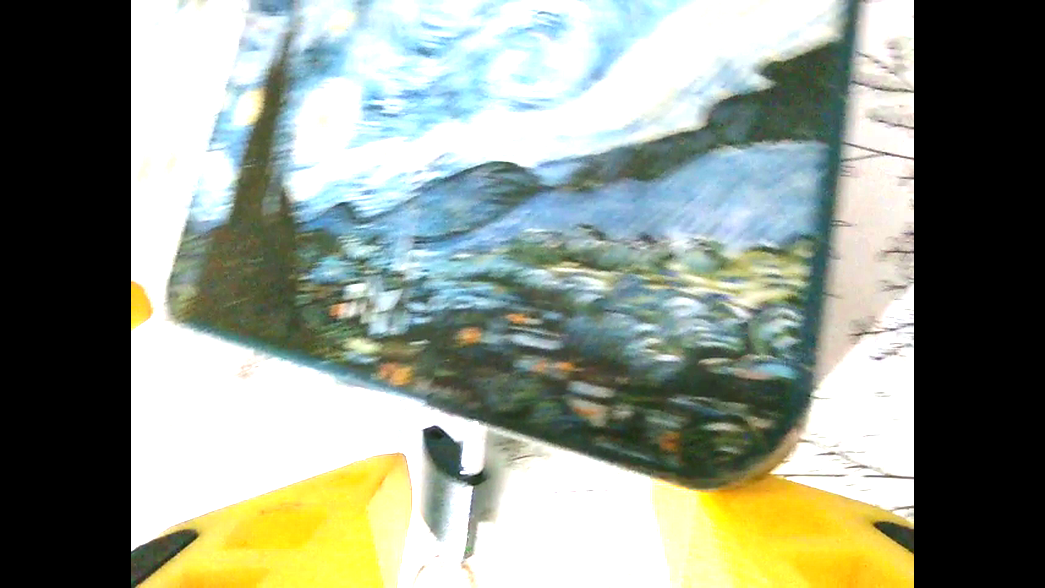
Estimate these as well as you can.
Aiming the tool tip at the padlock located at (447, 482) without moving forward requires 2.6 cm to the left and 4.8 cm down.
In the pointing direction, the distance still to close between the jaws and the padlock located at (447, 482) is 4.4 cm.
